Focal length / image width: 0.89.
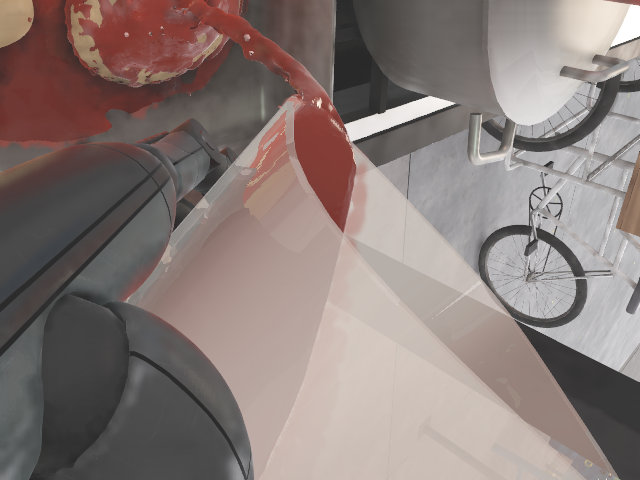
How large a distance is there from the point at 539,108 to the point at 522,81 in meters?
0.054

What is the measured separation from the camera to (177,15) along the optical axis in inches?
11.75

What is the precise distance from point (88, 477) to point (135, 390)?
0.013 metres

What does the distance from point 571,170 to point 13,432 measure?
2999 millimetres

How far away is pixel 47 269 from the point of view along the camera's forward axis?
8.5 centimetres

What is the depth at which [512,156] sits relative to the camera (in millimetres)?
2521

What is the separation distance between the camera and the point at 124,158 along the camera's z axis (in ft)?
0.405

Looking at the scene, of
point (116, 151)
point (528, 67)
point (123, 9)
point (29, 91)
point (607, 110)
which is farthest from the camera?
point (607, 110)

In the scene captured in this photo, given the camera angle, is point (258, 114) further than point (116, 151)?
Yes

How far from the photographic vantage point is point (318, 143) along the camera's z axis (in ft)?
0.680

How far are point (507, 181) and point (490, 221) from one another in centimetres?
24.7

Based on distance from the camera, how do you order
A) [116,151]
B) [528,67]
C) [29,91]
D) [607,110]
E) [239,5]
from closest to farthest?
[116,151] < [29,91] < [239,5] < [528,67] < [607,110]

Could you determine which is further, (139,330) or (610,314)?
(610,314)

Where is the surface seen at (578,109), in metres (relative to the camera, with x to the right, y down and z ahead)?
(1.652, -0.834, 3.674)

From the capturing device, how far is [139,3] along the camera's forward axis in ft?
0.935

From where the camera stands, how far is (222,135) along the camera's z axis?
41.2 centimetres

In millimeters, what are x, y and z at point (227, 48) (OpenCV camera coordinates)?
(-62, -128, 385)

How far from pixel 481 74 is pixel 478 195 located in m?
2.778

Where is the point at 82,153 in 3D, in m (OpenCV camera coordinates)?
(-0.049, -0.018, 0.117)

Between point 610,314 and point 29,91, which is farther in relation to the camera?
point 610,314

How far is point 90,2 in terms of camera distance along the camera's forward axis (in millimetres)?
281

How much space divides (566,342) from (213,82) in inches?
247.39

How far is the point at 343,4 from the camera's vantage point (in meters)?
0.625
